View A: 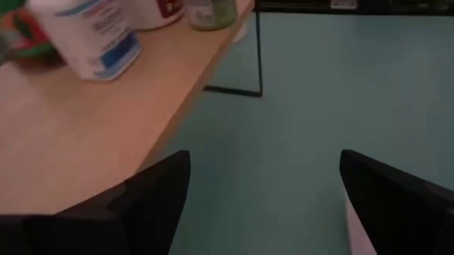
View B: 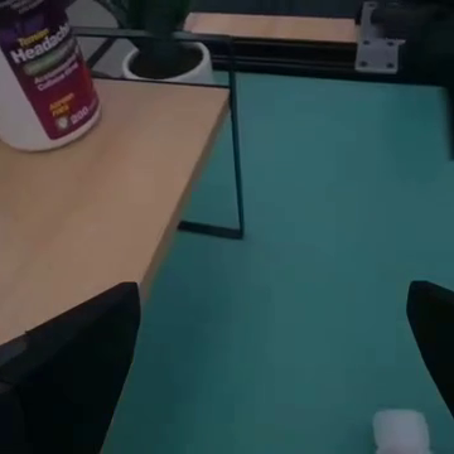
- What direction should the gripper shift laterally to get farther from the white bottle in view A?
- Right
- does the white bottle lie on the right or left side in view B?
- Left
